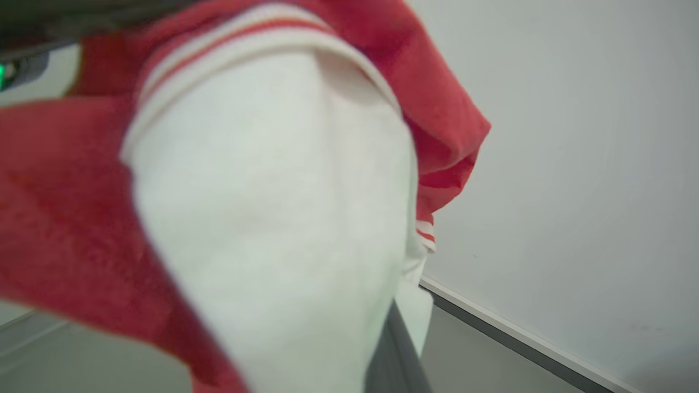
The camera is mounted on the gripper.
How far is the spot at pixel (x=515, y=170) beyond the spot at pixel (x=544, y=48) as seen from the camera?
A) 9.5 cm
B) 5.8 cm
Answer: A
Calculate the distance from the spot at pixel (x=437, y=264) to the spot at pixel (x=515, y=170).
A) 6.4 cm
B) 29.9 cm
C) 13.8 cm
D) 64.8 cm
Answer: B
Find which of the spot at pixel (x=447, y=225) and the spot at pixel (x=579, y=286) lies farther from the camera.
A) the spot at pixel (x=447, y=225)
B) the spot at pixel (x=579, y=286)
Answer: A
What's the camera depth reading for the spot at pixel (x=463, y=216)?
A) 100.0 cm
B) 176.7 cm
C) 56.6 cm
Answer: C
Is the spot at pixel (x=582, y=211) at a shallower depth than the spot at pixel (x=437, y=264)?
A) Yes
B) No
Answer: A
how far apart the spot at pixel (x=463, y=216) and the spot at pixel (x=582, y=211)
A) 28.8 cm
B) 20.0 cm
C) 41.5 cm
D) 13.9 cm
Answer: B
How far apart, point to point, are the spot at pixel (x=447, y=225) and the spot at pixel (x=579, y=286)?
A) 26.1 cm
B) 37.7 cm
C) 54.6 cm
D) 18.0 cm
Answer: A
